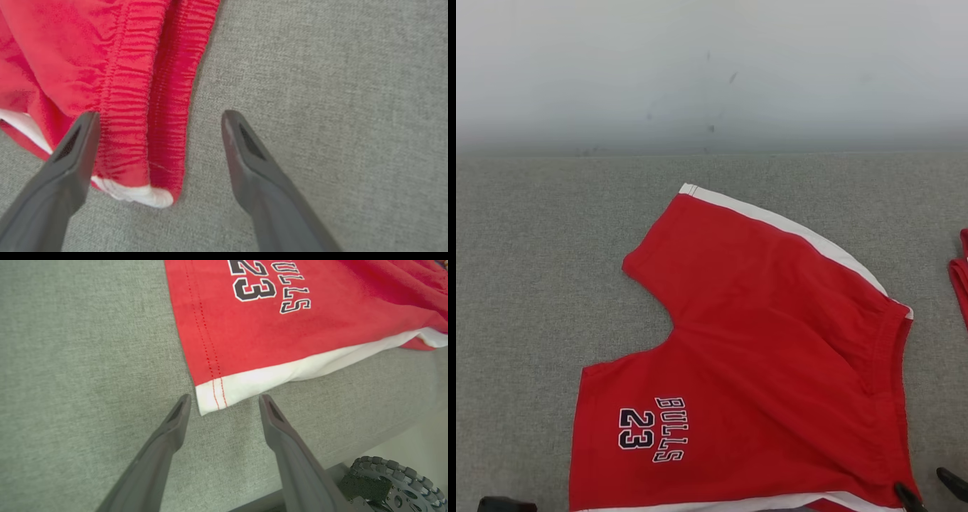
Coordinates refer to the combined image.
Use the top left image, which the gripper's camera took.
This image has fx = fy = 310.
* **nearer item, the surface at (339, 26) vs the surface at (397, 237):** the surface at (397, 237)
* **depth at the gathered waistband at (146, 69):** 112 mm
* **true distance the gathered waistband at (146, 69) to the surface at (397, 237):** 101 mm
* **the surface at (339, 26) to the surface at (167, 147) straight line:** 87 mm
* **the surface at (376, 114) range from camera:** 123 mm
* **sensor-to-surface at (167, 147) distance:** 126 mm
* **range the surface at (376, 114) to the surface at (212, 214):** 70 mm
